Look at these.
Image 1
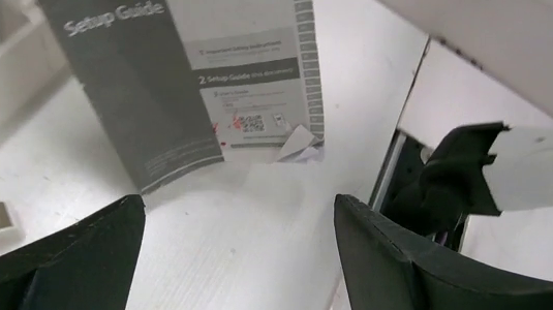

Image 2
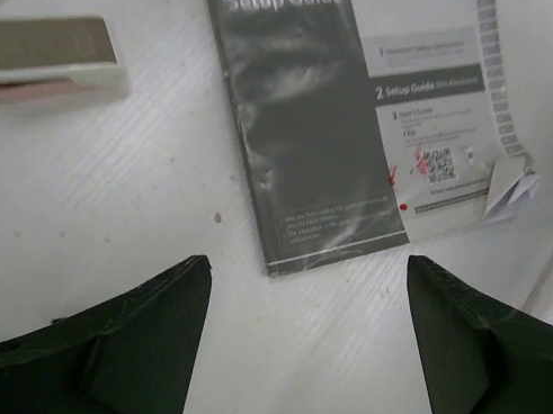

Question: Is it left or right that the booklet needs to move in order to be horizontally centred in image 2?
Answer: Left

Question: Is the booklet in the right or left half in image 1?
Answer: Left

